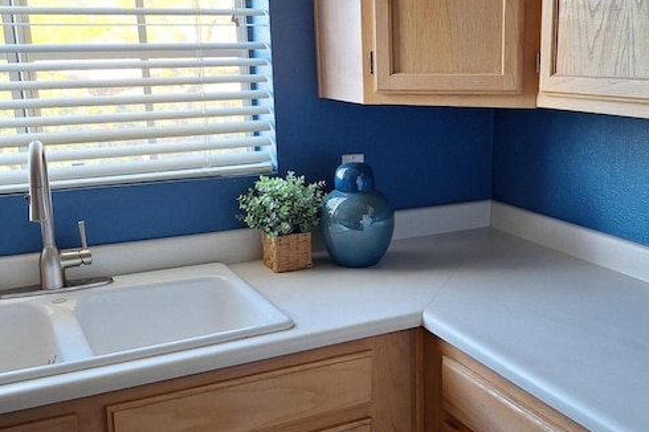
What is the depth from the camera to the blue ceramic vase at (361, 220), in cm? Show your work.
Opposite edges: (355, 160), (355, 268)
Actual size across the view ≈ 28.8 cm
Size in pixels = 268 - 160 = 108 px
Focal length ≈ 760 px
Depth = focal length · actual size / size in pixels = 760 · 28.8 / 108 = 202.7 cm
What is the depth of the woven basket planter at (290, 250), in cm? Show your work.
Opposite edges: (262, 253), (312, 253)
Actual size across the view ≈ 13.4 cm
Size in pixels = 312 - 262 = 50 px
Depth = focal length · actual size / size in pixels = 760 · 13.4 / 50 = 203.7 cm
